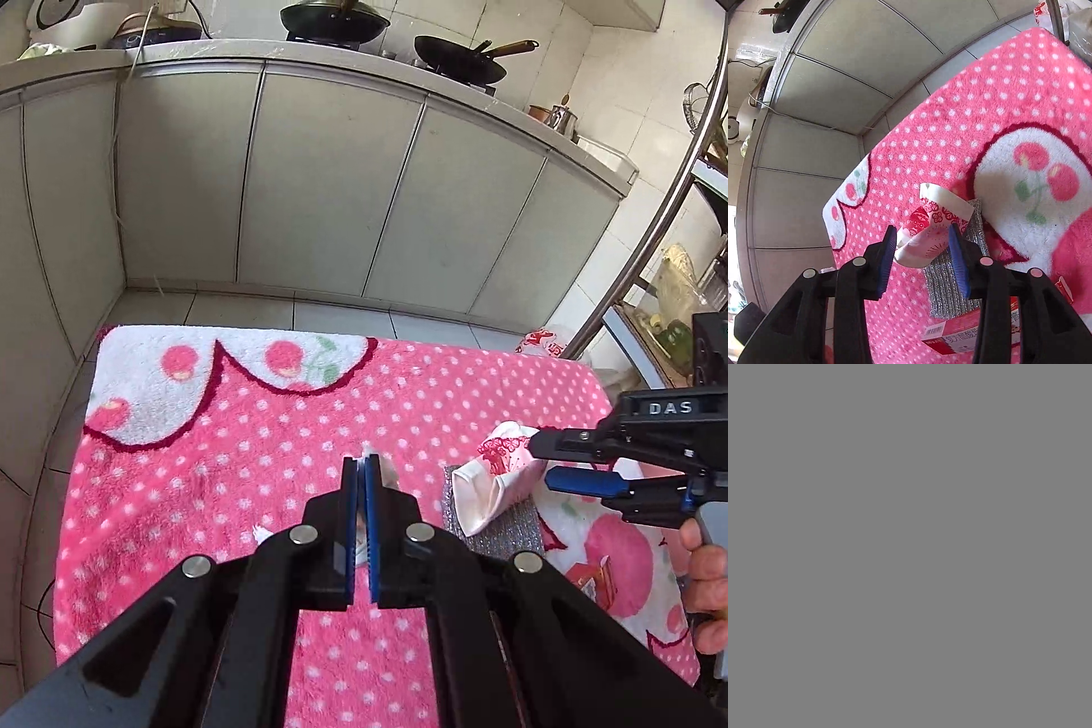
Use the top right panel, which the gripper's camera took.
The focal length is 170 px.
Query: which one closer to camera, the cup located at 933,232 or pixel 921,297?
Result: The cup located at 933,232.
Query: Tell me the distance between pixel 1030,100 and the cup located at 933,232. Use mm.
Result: Roughly 151 mm.
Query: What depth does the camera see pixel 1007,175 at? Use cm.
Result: Roughly 13.6 cm.
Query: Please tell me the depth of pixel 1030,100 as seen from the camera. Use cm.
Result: Roughly 11.9 cm.
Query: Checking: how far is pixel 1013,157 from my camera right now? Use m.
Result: Roughly 0.133 m.
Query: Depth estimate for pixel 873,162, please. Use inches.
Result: Roughly 9.8 in.
